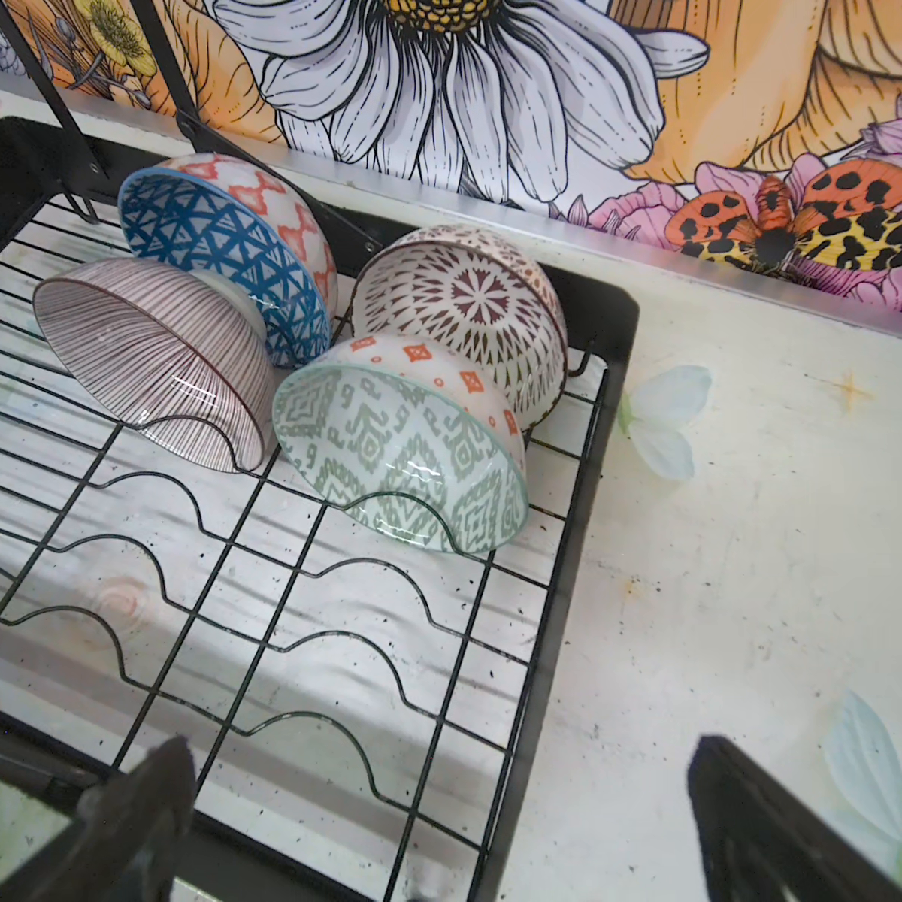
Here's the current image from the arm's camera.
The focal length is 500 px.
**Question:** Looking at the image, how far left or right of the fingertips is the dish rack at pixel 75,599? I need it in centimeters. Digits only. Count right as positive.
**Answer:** -19.1

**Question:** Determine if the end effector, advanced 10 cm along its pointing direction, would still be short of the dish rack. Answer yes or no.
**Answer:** Yes

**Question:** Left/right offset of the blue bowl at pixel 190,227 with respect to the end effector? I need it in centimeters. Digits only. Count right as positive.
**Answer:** -12.4

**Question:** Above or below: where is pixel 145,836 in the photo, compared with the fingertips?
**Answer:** Below

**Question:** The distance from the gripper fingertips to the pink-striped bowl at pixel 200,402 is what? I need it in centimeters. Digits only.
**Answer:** 25.8

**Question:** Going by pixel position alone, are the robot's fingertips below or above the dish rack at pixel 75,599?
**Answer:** Below

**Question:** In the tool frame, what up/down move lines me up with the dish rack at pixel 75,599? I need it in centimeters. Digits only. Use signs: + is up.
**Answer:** -8.4

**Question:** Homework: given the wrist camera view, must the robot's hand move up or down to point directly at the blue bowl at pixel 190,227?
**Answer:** up

